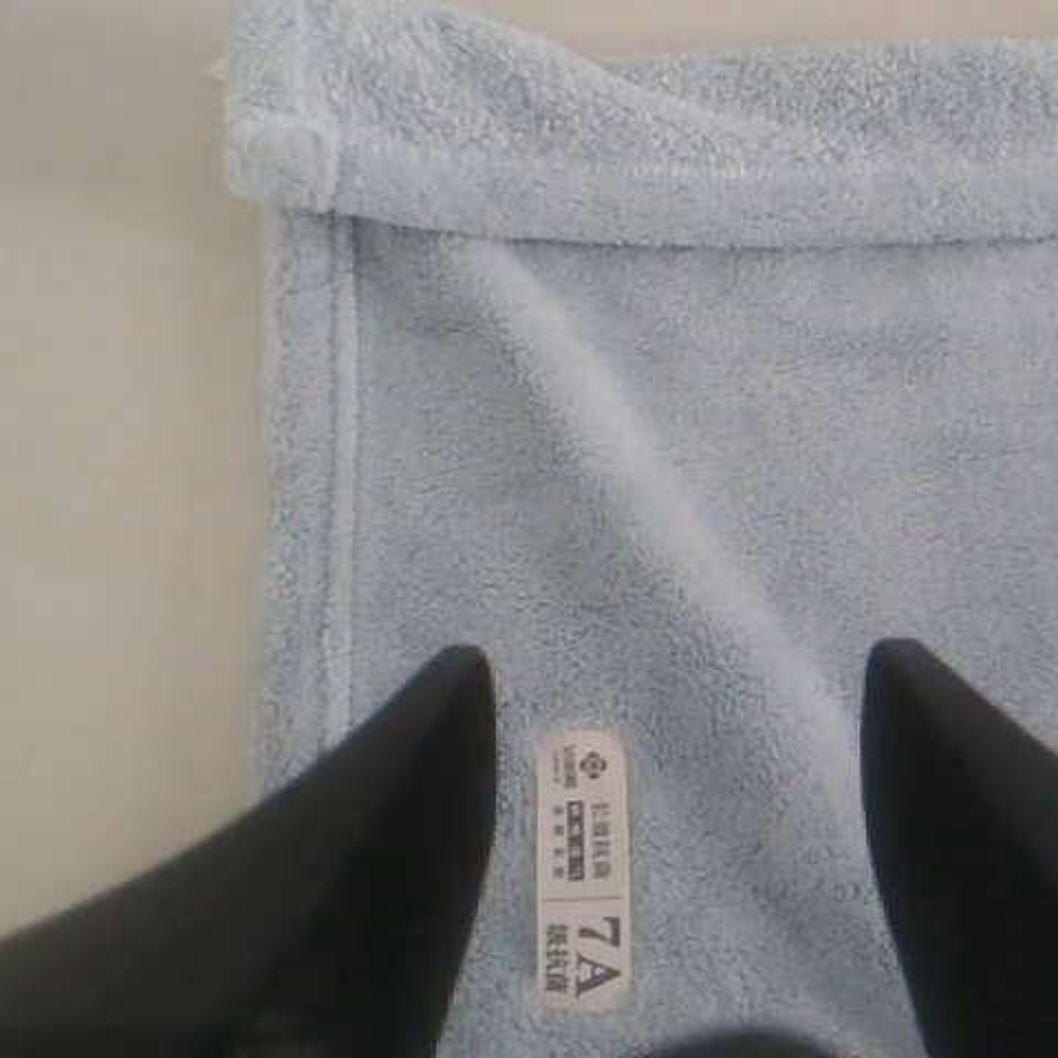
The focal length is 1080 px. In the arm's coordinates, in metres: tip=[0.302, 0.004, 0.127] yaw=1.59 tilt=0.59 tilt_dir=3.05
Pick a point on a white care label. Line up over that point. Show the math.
White care label: at (585, 871)
Going straight down, the gripper lands at: (648, 750)
Offset right in the image ≈ -0.013 m
Offset up in the image ≈ -0.026 m
Image right, in the arm's axes = (cos(yaw), sin(yaw)) = (cos(1.59), sin(1.59)) = (-0.019, 1.000)
Image up, in the arm's axes = (-sin(yaw), cos(yaw)) = (-1.000, -0.019)
Move = offset right * image right + offset up * image up = -0.013 * (-0.019, 1.000) + (-0.026) * (-1.000, -0.019) = (0.026, -0.013) m
Target = tip + move = (0.302, 0.004) + (0.026, -0.013) = (0.328, -0.009) m
Distance to move = sqrt(0.026^2 + (-0.013)^2) = 0.029 m
Lined up already (within 0.02 m)? 0.029 >= 0.02, so no
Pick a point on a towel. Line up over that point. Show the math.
Towel: at (909, 441)
Going straight down, the gripper lands at: (648, 750)
Offset right in the image ≈ 0.064 m
Offset up in the image ≈ 0.074 m
Image right, in the arm's axes = (cos(yaw), sin(yaw)) = (cos(1.59), sin(1.59)) = (-0.019, 1.000)
Image up, in the arm's axes = (-sin(yaw), cos(yaw)) = (-1.000, -0.019)
Move = offset right * image right + offset up * image up = 0.064 * (-0.019, 1.000) + 0.074 * (-1.000, -0.019) = (-0.075, 0.063) m
Target = tip + move = (0.302, 0.004) + (-0.075, 0.063) = (0.227, 0.067) m
Distance to move = sqrt((-0.075)^2 + 0.063^2) = 0.098 m
Lined up already (within 0.02 m)? 0.098 >= 0.02, so no
